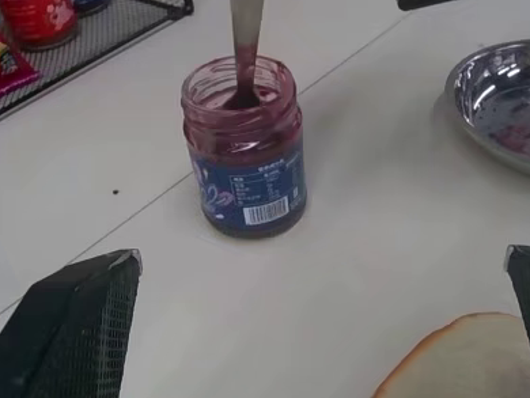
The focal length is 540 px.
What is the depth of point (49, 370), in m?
0.06
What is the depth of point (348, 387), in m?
0.22
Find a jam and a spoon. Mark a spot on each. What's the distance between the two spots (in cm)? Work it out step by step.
Jam: at (246, 151), depth ≈ 23.9 cm
Spoon: at (246, 4), depth ≈ 22.8 cm
Gap across the image ≈ 6.1 cm
Depth gap = 23.9 − 22.8 = 1.1 cm
Distance = √(gap across the image² + depth gap²) = √(6.1² + 1.1²) = 6.2 cm
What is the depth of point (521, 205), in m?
0.29
